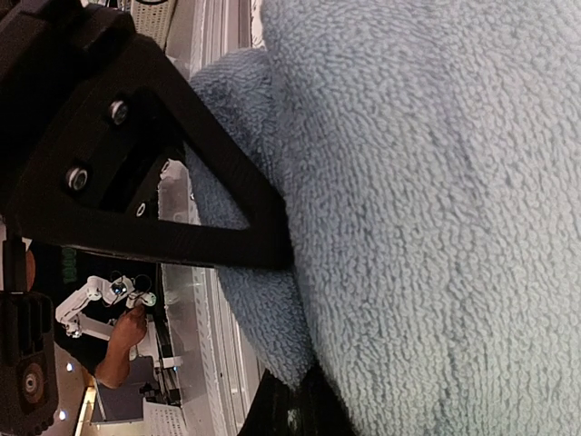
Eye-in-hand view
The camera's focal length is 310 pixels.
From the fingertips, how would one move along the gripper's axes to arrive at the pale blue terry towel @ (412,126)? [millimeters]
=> Right by 25 millimeters, up by 78 millimeters and forward by 3 millimeters
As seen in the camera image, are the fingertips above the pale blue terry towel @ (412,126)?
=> No
